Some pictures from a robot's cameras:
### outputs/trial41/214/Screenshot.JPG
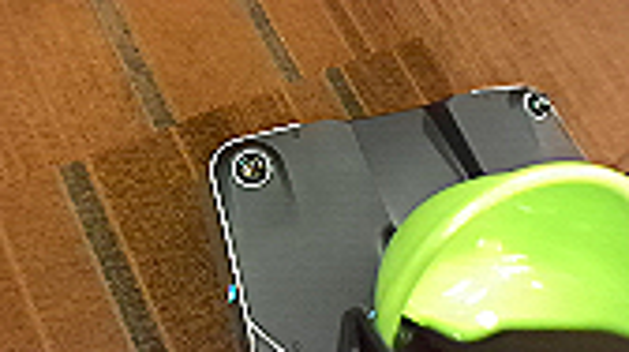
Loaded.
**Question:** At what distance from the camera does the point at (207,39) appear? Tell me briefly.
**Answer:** Maybe 820 mm.

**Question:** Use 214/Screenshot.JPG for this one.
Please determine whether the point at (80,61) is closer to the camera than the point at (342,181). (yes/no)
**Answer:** no

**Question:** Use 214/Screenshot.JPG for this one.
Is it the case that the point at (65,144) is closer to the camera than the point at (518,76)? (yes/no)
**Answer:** yes

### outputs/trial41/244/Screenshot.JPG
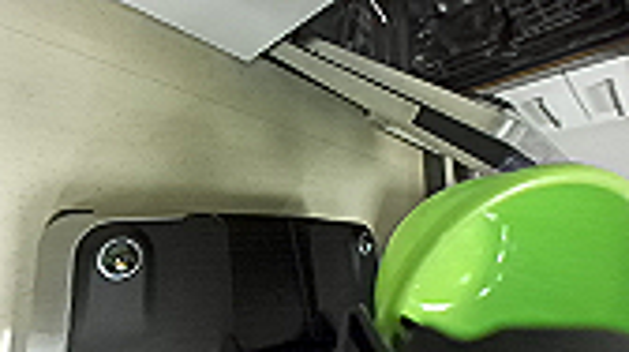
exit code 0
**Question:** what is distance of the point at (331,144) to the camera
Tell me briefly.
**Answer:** About 1259 mm.

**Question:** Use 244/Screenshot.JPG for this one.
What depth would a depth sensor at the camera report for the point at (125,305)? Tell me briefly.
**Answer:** Roughly 463 mm from the viewpoint.

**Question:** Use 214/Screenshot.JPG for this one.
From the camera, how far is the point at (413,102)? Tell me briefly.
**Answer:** Maybe 930 mm.

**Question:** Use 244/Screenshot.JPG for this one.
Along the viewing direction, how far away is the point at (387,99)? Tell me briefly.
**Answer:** Roughly 633 mm.

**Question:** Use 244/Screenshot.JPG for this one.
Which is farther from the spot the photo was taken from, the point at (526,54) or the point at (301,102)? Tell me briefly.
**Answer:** The point at (301,102) is further away.

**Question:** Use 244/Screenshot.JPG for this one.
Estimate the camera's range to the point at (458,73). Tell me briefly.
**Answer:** It's 1094 mm away.

